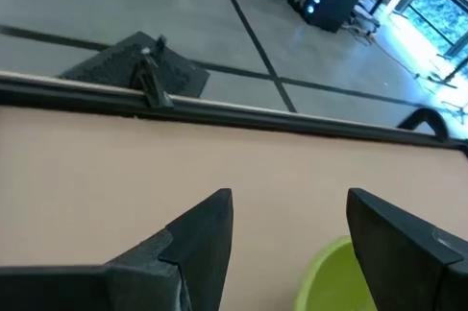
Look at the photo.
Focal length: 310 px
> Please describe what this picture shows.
Two black gripper fingers are positioned above a pale beige tabletop, with a rounded lime-green object partly hidden by the right finger and a grey tiled floor visible beyond the table's dark edge.
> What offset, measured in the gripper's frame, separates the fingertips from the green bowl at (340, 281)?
2.1 inches right, 5.2 inches down, 4.1 inches forward
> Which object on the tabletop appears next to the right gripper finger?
A rounded lime-green object
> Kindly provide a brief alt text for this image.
Robot gripper over a beige table with a lime-green object
